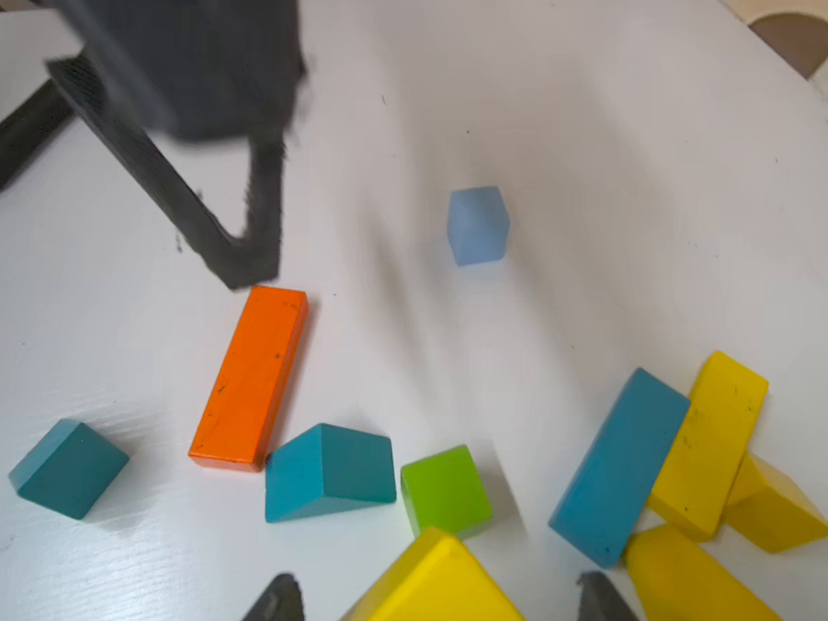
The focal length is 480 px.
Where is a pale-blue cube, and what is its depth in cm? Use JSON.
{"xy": [478, 216], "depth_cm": 27.6}
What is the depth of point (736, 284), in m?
0.304
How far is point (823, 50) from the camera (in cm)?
43.0
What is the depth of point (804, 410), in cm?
26.0
